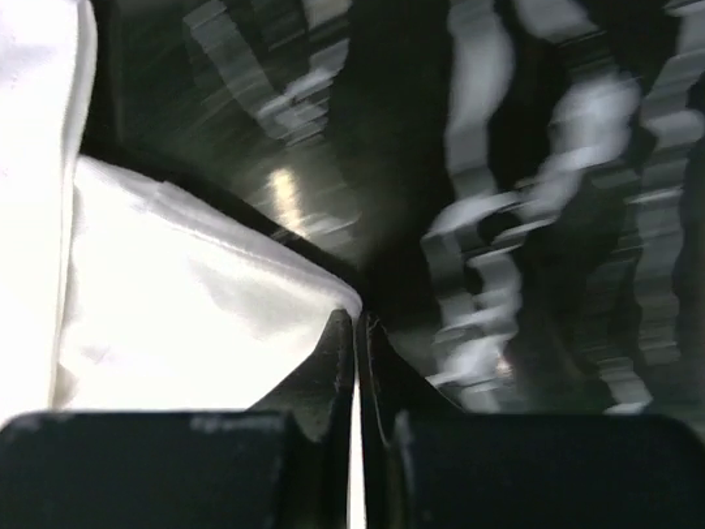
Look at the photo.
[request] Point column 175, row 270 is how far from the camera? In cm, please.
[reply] 14.9 cm.
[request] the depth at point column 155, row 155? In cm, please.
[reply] 14.3 cm.
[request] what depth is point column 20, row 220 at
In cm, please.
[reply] 15.1 cm.
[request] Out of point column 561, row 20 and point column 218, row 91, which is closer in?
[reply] Point column 561, row 20.
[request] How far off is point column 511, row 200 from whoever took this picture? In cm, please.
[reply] 12.9 cm.
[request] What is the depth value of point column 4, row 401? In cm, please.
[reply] 17.7 cm.
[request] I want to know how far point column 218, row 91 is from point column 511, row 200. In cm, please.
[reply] 8.0 cm.
